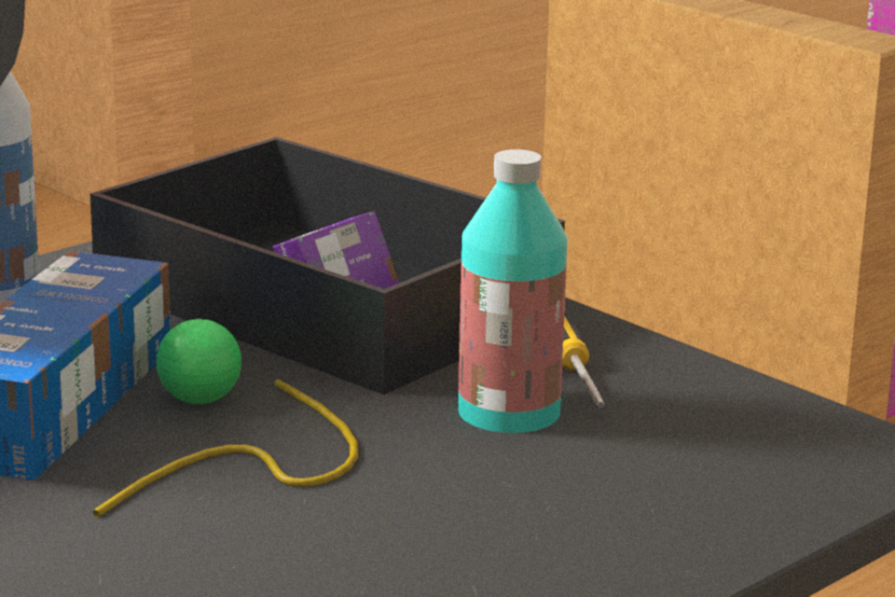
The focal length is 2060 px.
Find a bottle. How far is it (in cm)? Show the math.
Location: (513, 303)
Edges: (508, 432), (518, 150)
Apparent size = sqrt((518 - 508)**2 + (432 - 150)**2) = 282 px
Real size ~ 18.6 cm
Depth = focal length * real size / apparent size = 2060 * 18.6 / 282 = 135.9 cm
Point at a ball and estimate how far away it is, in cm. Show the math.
Location: (199, 361)
Edges: (157, 361), (240, 361)
Apparent size = 240 - 157 = 83 px
Real size ~ 5.5 cm
Depth = focal length * real size / apparent size = 2060 * 5.5 / 83 = 136.5 cm
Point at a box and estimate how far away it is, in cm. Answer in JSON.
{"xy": [75, 352], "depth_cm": 131.7}
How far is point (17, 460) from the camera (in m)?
1.280
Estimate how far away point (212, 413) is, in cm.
137.9
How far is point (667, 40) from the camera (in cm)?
272.3
